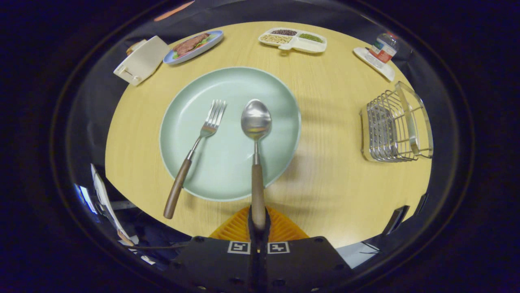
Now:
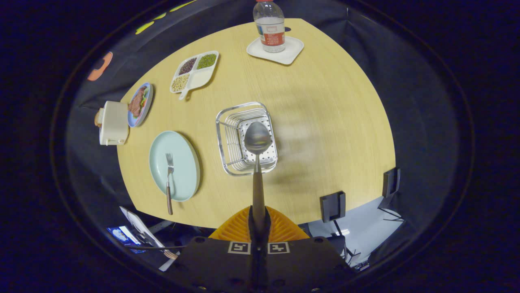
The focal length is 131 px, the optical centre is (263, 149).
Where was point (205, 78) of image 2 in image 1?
[313, 48]
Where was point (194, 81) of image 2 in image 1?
[299, 45]
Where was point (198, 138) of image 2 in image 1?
[296, 100]
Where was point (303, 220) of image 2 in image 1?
[370, 236]
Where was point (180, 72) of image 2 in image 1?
[275, 32]
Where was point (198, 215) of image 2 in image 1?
hidden
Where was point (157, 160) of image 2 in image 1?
[183, 111]
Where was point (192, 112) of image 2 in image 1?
[291, 68]
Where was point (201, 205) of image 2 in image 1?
hidden
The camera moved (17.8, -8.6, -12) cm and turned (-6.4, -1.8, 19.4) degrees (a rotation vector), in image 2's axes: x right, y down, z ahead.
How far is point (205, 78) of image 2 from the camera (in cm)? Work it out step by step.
In image 1: (313, 48)
Lens distortion: too large to triangulate
Estimated depth ≈ 27.1 cm
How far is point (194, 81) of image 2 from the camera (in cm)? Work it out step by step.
In image 1: (299, 45)
Lens distortion: too large to triangulate
Estimated depth ≈ 27.5 cm
